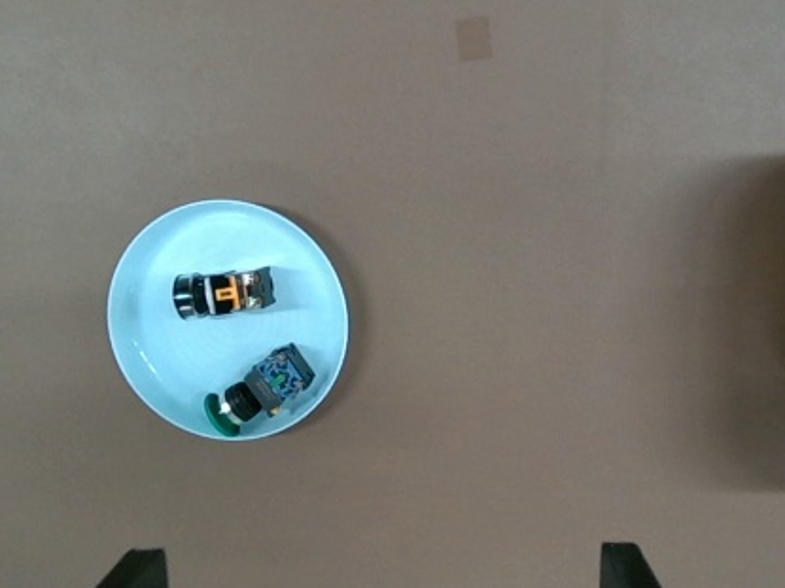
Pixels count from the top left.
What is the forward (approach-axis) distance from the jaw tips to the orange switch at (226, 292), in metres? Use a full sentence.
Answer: Along the tool axis, the orange switch at (226, 292) sits beyond the tool tip by 0.367 m.
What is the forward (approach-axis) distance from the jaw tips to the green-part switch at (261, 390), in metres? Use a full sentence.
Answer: Along the tool axis, the green-part switch at (261, 390) sits beyond the tool tip by 0.376 m.
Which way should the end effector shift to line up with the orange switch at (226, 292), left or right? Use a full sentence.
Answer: With the gripper as reference, the orange switch at (226, 292) sits to the left.
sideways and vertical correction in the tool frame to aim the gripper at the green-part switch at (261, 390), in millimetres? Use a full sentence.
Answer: To center the green-part switch at (261, 390) on the tool axis, the gripper moves 119 mm left and 51 mm down.
